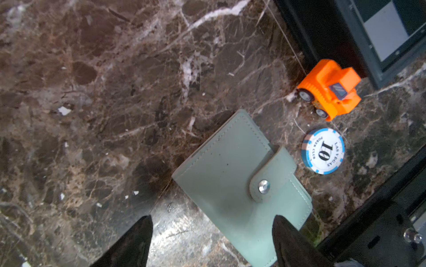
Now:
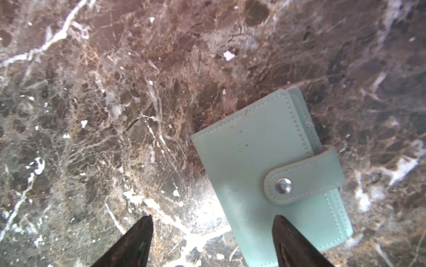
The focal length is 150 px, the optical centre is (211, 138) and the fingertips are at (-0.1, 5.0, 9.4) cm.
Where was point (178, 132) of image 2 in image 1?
[17, 194]
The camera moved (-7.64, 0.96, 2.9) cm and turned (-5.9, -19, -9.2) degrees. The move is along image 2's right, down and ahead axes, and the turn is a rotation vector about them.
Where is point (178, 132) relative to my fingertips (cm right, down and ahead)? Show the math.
Match in image 1: (17, 194)
Lens distortion: small
With the camera's turn undone = (17, 194) rotated by (5.9, 19, 9.2) degrees = (111, 145)
Parallax in x = 111 - 178 = -67 px
Pixels from centre = 111 - 211 = -100 px
Depth = (focal length · move right - pixels from centre · move ahead) / parallax = (150 · (-7.64) - (-100) · 2.9) / (-67) = (-1146 - (-290)) / (-67) = -856 / (-67) = 12.8 cm
Right of the camera = (x - centre x) · depth / focal length = (178 - 211) · 12.8 / 150 = -2.8 cm
Down from the camera = (y - centre y) · depth / focal length = (132 - 138) · 12.8 / 150 = -0.5 cm
From the fingertips = (right, down, depth) - fingertips = (-2.8, -0.5, 12.8) - (-0.1, 5.0, 9.4) = (-2.7, -5.5, 3.4) cm
Between the fingers? no
